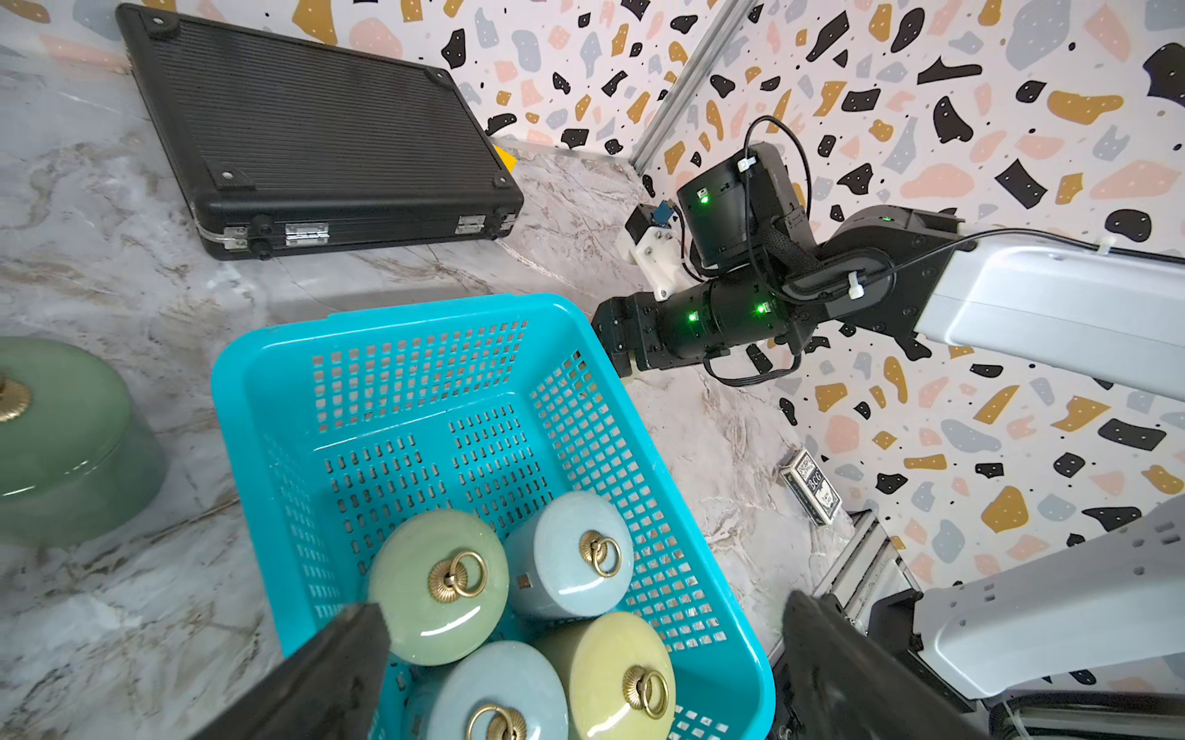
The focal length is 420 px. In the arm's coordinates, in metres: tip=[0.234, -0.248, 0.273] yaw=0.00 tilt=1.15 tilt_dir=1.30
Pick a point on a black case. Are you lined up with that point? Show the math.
Black case: at (331, 150)
Going straight down, the gripper lands at: (421, 658)
Offset right in the image ≈ -0.151 m
Offset up in the image ≈ 0.358 m
Image right, in the arm's axes = (cos(yaw), sin(yaw)) = (cos(0.00), sin(0.00)) = (1.000, 0.000)
Image up, in the arm's axes = (-sin(yaw), cos(yaw)) = (0.000, 1.000)
Move = offset right × image right + offset up × image up = -0.151 × (1.000, 0.000) + 0.358 × (0.000, 1.000) = (-0.151, 0.358) m
Target = tip + move = (0.234, -0.248) + (-0.151, 0.358) = (0.083, 0.110) m
Length of the move = √((-0.151)² + 0.358²) = 0.389 m
Lined up (within 0.02 m)? 0.389 ≥ 0.02, so no
